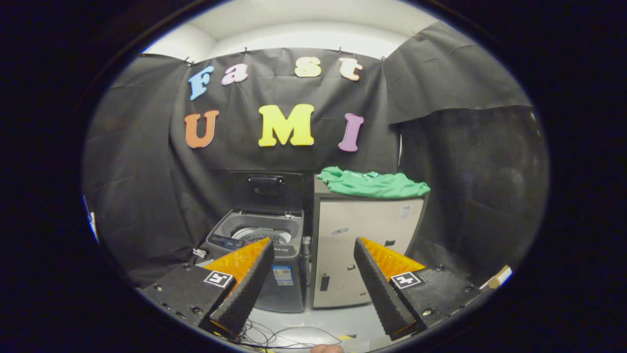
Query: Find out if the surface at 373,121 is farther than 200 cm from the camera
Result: nope
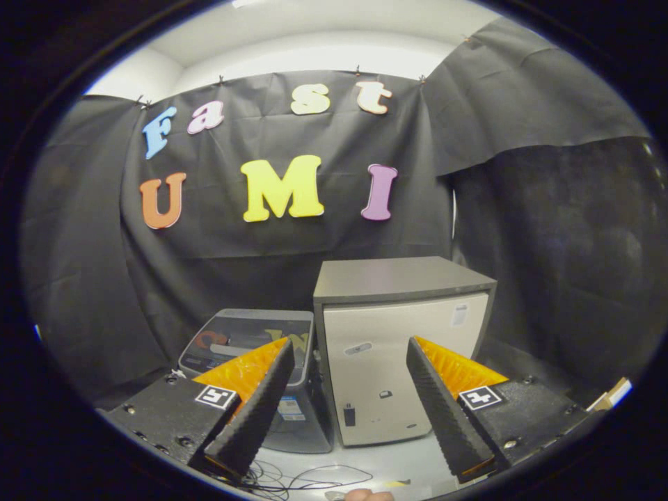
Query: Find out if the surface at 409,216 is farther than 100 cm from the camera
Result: nope
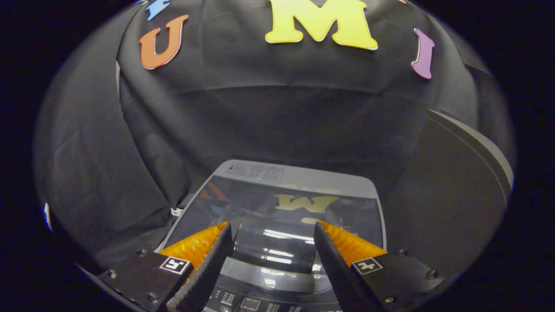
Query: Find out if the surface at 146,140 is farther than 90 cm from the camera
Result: nope
